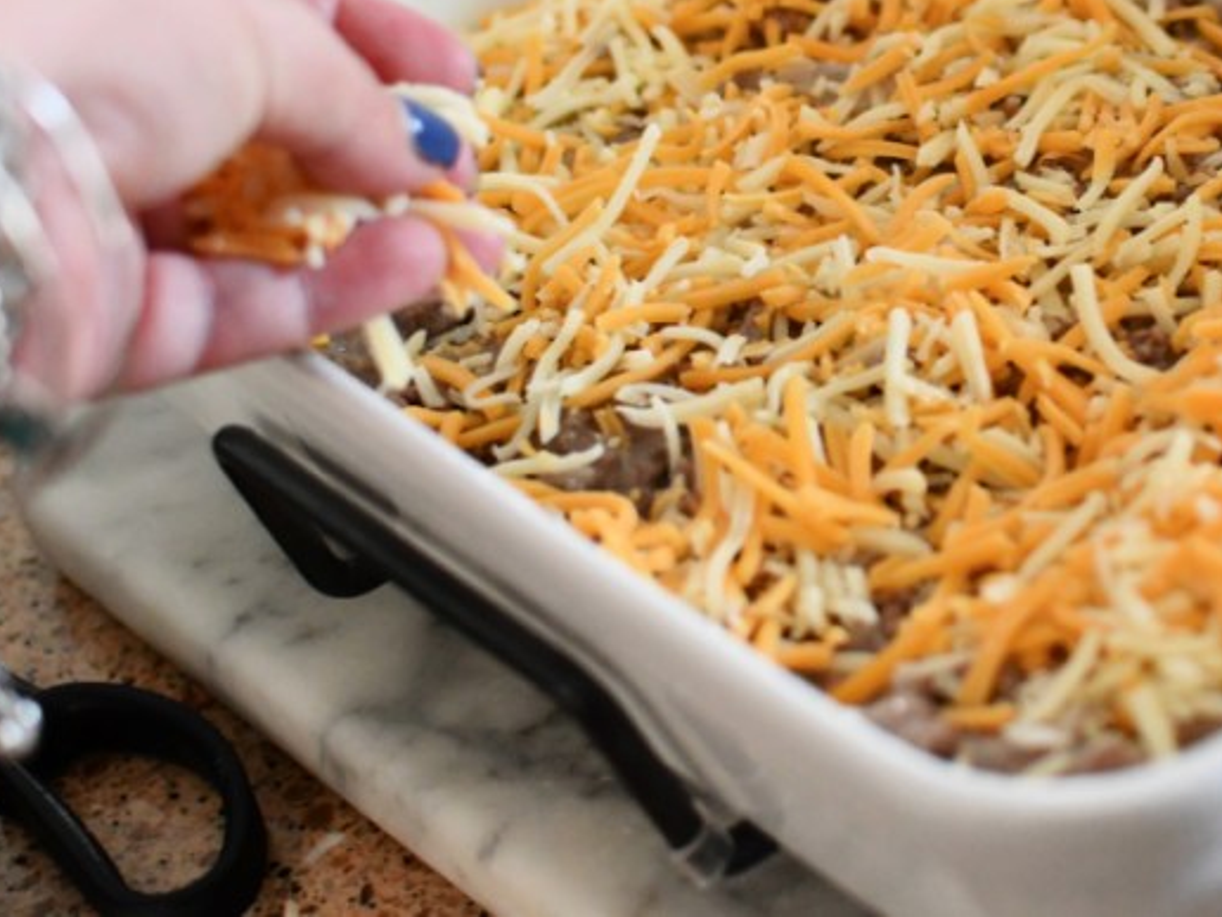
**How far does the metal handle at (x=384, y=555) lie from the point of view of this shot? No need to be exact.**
0.51 m or so.

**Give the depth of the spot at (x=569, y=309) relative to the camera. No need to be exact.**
Somewhere near 0.56 m.

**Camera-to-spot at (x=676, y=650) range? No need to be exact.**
That's 0.46 m.

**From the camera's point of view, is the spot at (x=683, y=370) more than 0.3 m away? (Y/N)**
Y.

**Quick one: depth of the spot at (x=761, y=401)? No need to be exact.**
Somewhere near 0.54 m.

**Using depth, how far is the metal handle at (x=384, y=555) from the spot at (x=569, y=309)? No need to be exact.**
approx 0.06 m

